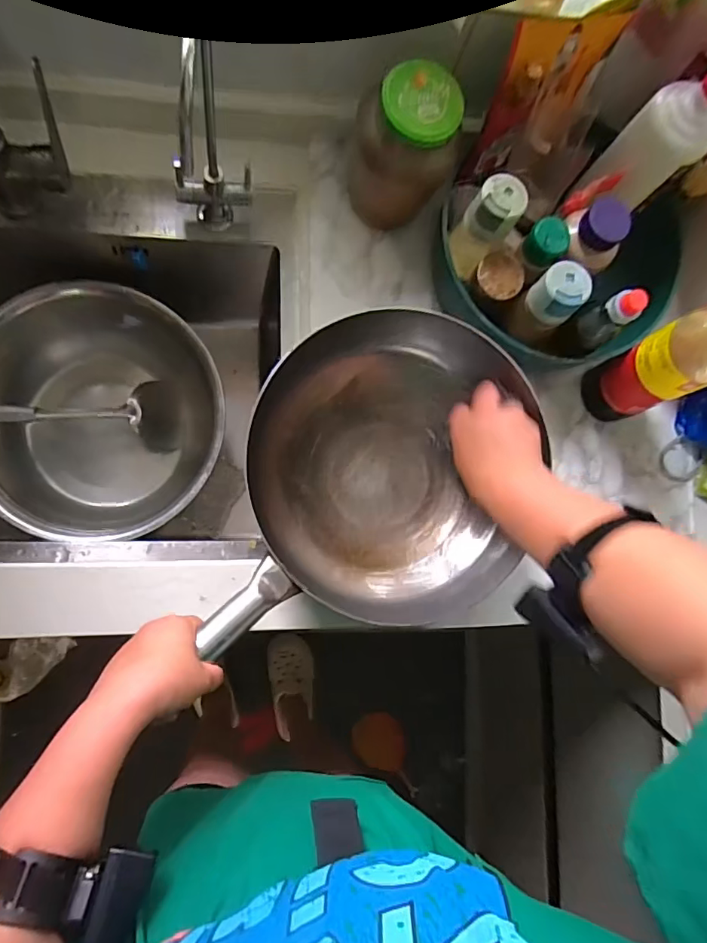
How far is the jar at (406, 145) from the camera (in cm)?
56.3
